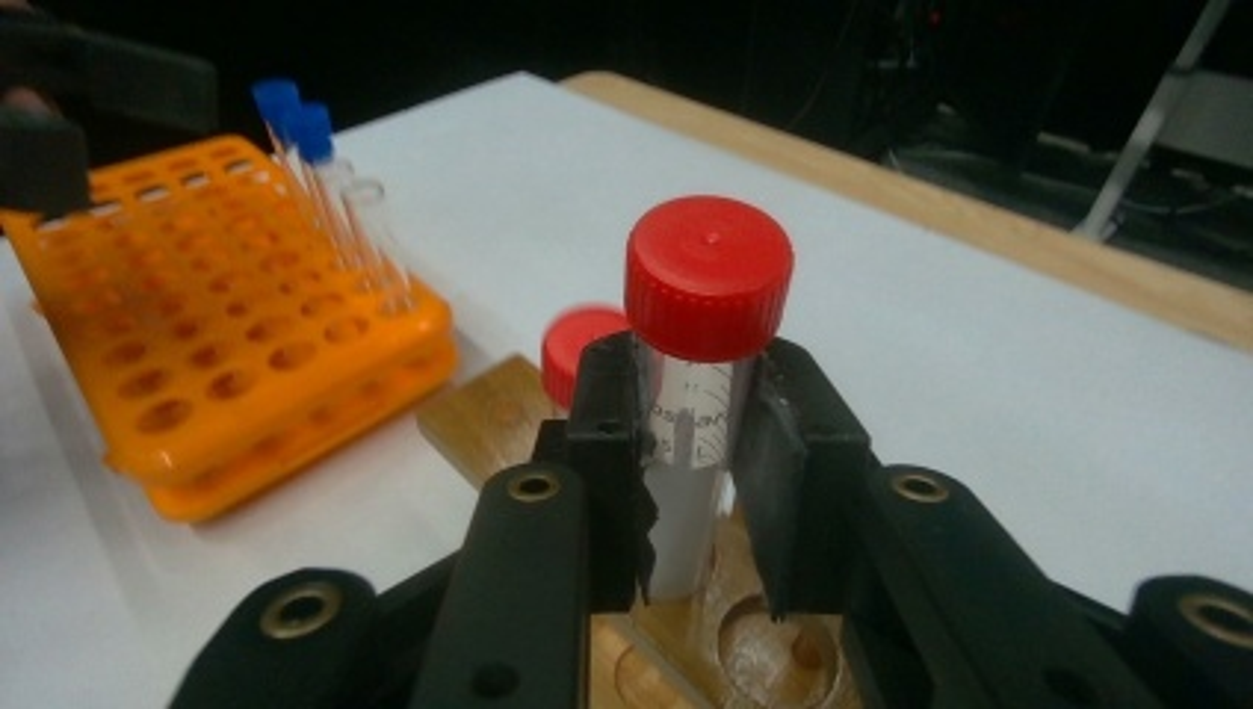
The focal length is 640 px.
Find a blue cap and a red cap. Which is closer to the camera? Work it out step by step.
Blue cap: pixel (276, 96), depth ≈ 25.0 cm
Red cap: pixel (707, 246), depth ≈ 6.8 cm
Depths: 6.8 < 25.0
Closer to the camera: red cap
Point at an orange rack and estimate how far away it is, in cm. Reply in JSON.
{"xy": [240, 358], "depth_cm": 24.2}
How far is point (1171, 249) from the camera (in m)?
1.48
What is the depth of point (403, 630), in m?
0.06
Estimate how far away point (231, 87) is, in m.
0.91
